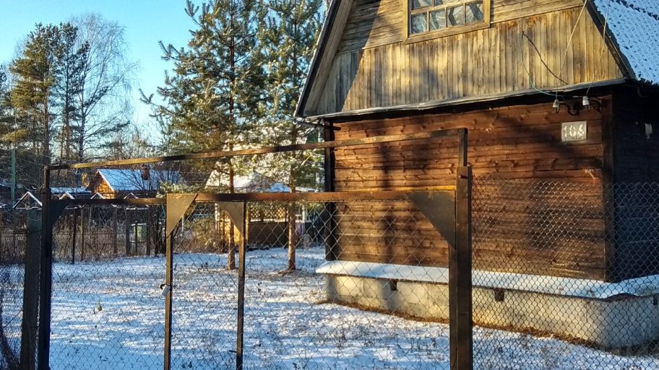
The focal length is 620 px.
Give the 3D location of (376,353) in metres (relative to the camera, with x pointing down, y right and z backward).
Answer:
(2.20, 0.62, -8.09)

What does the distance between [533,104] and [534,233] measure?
201cm

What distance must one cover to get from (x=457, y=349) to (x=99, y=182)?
43454 mm

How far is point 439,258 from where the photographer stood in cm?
1057

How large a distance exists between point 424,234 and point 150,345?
4834mm

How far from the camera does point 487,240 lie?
1005cm

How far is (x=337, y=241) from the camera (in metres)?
12.1

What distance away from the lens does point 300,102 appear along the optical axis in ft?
39.9

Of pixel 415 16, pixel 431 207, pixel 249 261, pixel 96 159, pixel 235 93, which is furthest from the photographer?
pixel 96 159

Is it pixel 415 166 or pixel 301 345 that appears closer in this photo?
pixel 301 345

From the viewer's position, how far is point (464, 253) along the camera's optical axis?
3887mm

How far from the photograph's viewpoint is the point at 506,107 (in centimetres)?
985

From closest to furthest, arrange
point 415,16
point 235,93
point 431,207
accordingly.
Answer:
point 431,207 → point 415,16 → point 235,93

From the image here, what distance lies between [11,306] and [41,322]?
189 cm

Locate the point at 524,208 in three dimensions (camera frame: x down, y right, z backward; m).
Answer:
(0.36, 3.06, -9.61)

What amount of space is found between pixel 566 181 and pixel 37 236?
7.04 metres

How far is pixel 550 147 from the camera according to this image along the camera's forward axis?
9.32 m

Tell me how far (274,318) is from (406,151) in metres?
3.76

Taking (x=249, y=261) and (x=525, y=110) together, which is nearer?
(x=525, y=110)

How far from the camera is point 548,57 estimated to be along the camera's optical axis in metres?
9.07

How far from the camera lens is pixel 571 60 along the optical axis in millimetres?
8835

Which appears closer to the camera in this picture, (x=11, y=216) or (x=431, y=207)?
(x=431, y=207)

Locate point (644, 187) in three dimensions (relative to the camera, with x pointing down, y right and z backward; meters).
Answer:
(0.04, 4.79, -9.26)
